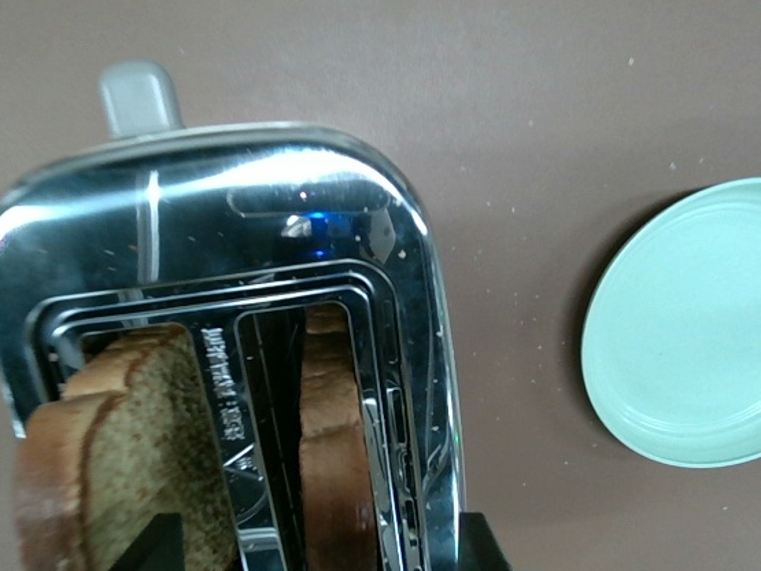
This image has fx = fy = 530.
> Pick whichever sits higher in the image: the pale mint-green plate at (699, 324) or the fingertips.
In the image, the pale mint-green plate at (699, 324) appears higher than the fingertips.
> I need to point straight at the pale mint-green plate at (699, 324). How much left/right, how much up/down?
It needs 9.7 inches to the right and 1.9 inches up.
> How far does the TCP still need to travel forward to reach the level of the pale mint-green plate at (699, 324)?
About 8.0 inches, forward only.
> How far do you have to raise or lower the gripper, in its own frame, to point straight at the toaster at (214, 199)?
The toaster at (214, 199) is 3.9 inches up.
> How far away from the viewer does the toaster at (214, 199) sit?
About 6.1 inches from the camera.
